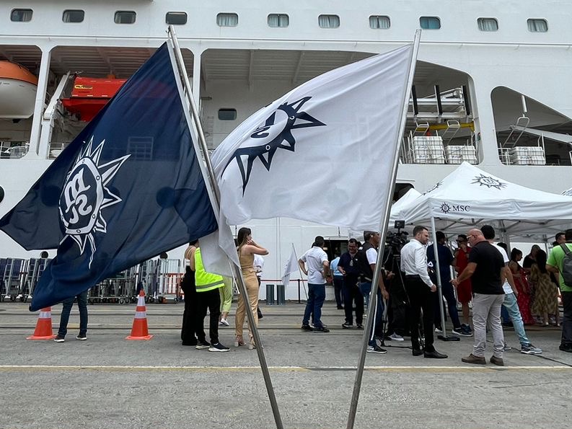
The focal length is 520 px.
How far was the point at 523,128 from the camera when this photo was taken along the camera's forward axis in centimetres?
1811

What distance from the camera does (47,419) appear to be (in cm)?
379

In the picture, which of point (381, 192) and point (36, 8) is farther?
point (36, 8)

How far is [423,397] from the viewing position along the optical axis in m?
4.75

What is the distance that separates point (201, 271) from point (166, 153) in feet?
13.6

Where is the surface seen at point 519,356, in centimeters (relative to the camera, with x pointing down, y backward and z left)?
(168, -700, -283)

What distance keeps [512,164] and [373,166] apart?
16985 millimetres

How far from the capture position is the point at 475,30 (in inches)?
734

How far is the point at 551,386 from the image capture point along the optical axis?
5298mm

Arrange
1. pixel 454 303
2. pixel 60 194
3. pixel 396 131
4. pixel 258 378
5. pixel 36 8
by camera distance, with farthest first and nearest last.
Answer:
pixel 36 8, pixel 454 303, pixel 258 378, pixel 60 194, pixel 396 131

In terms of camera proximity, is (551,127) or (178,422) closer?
(178,422)

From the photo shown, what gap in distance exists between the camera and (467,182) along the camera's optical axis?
962 centimetres

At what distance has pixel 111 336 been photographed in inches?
315

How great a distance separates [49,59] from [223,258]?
58.4 feet

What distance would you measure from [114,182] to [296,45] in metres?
15.9

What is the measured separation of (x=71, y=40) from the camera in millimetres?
17385

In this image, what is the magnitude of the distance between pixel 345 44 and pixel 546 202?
36.0ft

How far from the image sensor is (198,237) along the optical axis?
2.77 metres

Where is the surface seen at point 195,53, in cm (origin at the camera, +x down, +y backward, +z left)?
(-560, -1733, 317)

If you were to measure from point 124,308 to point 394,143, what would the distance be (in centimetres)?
1144

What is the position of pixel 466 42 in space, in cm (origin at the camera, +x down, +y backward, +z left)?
(-615, -1832, -633)

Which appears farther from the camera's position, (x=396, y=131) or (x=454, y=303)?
(x=454, y=303)

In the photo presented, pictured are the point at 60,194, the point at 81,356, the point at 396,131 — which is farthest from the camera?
the point at 81,356
